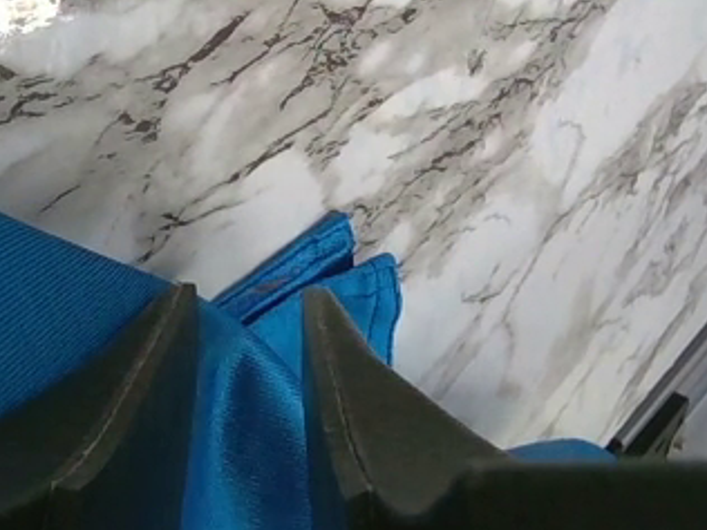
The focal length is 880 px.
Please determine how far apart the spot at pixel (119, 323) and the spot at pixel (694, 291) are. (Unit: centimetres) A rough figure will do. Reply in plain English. The distance from the spot at pixel (119, 323) to the spot at pixel (694, 291) is 45 centimetres.
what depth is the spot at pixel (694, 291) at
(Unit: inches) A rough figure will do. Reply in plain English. The range from the camera to the spot at pixel (694, 291) is 20 inches.
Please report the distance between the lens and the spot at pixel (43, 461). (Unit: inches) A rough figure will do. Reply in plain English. Along the camera's viewing axis, the spot at pixel (43, 461) is 3 inches out.
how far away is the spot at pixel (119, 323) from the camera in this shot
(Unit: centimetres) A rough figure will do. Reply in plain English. The depth of the spot at pixel (119, 323) is 13 centimetres.
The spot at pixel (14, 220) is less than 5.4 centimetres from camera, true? no
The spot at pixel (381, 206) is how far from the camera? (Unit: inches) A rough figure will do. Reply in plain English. Along the camera's viewing axis, the spot at pixel (381, 206) is 8 inches out.
